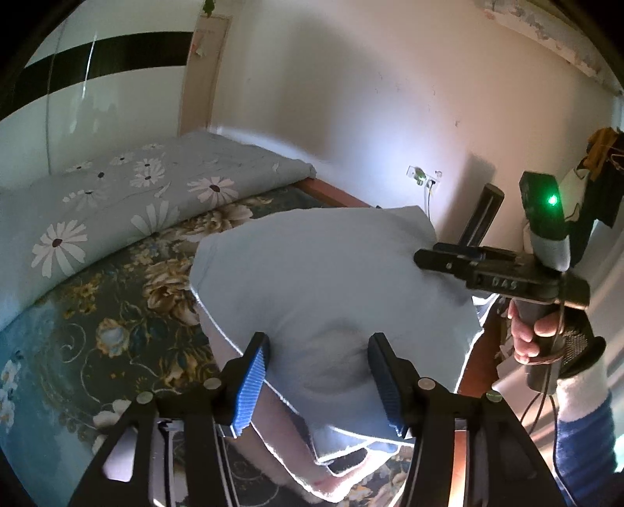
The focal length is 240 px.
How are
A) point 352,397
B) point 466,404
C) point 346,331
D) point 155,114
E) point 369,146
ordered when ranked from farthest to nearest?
point 369,146, point 155,114, point 346,331, point 352,397, point 466,404

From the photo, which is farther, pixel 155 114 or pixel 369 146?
pixel 369 146

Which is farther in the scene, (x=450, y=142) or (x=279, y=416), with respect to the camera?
(x=450, y=142)

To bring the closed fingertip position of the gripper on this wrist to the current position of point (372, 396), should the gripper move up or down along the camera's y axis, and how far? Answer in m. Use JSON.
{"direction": "down", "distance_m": 0.025}

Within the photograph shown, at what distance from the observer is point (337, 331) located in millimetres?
131

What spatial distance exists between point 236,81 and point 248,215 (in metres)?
2.85

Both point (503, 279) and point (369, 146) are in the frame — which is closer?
point (503, 279)

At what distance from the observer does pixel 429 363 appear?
4.87 inches

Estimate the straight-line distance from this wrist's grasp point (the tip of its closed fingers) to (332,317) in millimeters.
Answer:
15

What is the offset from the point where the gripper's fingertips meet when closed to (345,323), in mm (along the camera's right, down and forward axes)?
(18, -5, 5)

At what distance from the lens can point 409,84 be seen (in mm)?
1242

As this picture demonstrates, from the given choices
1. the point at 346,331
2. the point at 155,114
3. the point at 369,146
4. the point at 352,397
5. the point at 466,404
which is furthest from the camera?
the point at 369,146

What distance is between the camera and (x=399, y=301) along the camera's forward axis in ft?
0.53

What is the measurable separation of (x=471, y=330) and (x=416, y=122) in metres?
1.77

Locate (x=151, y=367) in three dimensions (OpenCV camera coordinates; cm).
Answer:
(-25.0, 14.6, 28.2)

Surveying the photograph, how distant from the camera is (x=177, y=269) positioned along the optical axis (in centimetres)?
43.9

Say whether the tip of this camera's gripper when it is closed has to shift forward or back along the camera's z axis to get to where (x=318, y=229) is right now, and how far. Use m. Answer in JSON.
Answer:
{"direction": "forward", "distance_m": 0.058}

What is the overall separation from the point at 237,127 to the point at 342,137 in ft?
5.22

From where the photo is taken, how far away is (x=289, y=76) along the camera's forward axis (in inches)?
70.32

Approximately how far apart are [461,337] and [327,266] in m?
0.11

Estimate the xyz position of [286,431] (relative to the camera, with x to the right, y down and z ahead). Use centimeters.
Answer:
(-2.0, 10.7, 13.4)

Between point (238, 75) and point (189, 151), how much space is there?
7.690 ft

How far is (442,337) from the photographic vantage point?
0.462 ft

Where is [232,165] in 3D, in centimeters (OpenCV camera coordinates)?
(-28.4, -36.5, 72.9)

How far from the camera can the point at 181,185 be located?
1.930ft

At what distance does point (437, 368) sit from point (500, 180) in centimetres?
172.8

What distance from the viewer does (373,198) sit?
1.90 m
